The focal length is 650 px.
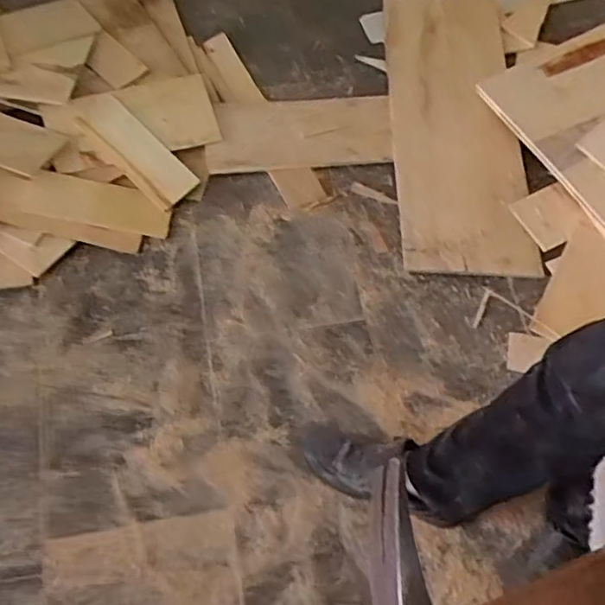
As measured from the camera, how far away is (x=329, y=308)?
1.241 m

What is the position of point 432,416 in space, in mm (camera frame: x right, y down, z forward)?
(229, 200, 1136)

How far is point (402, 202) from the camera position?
1.308 metres

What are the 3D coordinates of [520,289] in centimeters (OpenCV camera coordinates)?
(42.2, -2.6, 124.8)

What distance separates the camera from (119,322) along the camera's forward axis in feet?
3.998

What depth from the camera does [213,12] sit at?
5.102ft

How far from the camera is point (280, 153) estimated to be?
4.528 ft

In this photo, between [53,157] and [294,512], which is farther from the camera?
[53,157]

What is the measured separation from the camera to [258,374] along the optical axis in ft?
3.852

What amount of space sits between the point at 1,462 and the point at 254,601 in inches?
19.35

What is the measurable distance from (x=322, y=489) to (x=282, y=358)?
0.246 m

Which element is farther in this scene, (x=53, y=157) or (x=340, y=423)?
(x=53, y=157)

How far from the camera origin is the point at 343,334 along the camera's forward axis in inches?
48.11

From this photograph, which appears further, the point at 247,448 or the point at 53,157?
the point at 53,157

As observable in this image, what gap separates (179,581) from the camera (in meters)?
1.023

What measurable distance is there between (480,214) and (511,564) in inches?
26.11

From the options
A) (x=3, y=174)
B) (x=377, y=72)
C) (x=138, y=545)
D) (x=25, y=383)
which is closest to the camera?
(x=138, y=545)

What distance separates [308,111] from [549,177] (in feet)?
1.762

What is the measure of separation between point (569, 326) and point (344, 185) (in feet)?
1.730

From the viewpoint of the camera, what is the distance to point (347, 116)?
140.1 cm

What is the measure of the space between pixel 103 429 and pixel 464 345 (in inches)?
26.45

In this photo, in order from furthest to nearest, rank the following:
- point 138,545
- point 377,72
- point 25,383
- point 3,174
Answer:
1. point 377,72
2. point 3,174
3. point 25,383
4. point 138,545

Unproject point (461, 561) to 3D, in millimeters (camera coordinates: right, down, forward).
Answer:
(255, 417, 1039)
